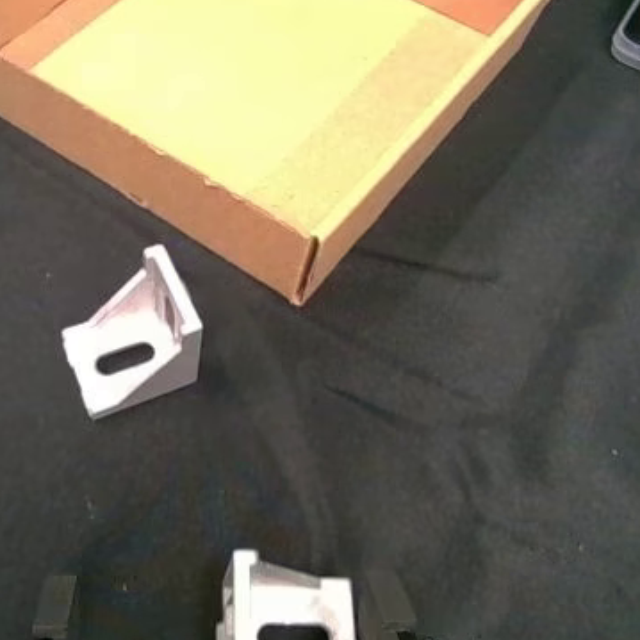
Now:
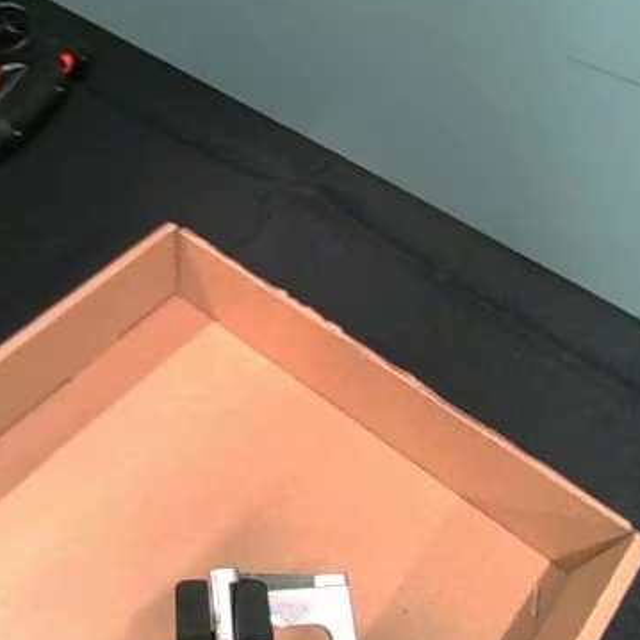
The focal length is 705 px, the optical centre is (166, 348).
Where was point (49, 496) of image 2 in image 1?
[132, 15]
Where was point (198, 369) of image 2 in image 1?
out of view
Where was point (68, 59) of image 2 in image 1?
out of view
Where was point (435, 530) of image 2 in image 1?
[413, 26]
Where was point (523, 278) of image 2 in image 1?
out of view
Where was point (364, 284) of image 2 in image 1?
out of view
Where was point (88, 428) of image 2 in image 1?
out of view
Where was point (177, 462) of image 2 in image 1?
out of view
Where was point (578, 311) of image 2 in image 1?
out of view
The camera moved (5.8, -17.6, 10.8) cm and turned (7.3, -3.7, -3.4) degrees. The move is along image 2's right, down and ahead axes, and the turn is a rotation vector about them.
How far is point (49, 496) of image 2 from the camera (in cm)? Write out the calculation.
In image 1: (132, 15)
Lens distortion: small
With the camera's turn undone = (132, 15) rotated by (-7.3, 3.7, 3.4) degrees = (194, 119)
Shift in y = 119 − 496 = -377 px
Pixels from centre = 119 − 348 = -229 px
Depth = (focal length × move down − pixels from centre × move ahead) ÷ shift = (705 × (-17.6) − (-229) × 10.8) ÷ (-377) = (-12408 − (-2473.2)) ÷ (-377) = -9934.8 ÷ (-377) = 26.4 cm
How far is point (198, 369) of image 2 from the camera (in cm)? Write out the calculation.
In image 1: out of view, so can't triangulate
Depth ≈ 29.5 cm
